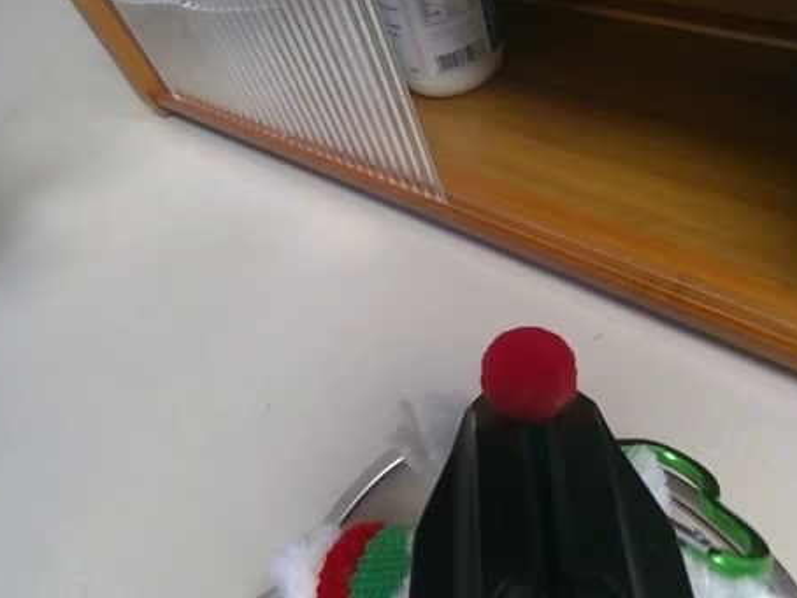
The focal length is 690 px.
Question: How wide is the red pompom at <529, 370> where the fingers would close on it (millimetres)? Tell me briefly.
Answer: The real width of the red pompom at <529, 370> is roughly 13 millimetres.

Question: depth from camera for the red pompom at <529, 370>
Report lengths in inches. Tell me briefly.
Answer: In this image, the depth of the red pompom at <529, 370> is roughly 3.7 inches.

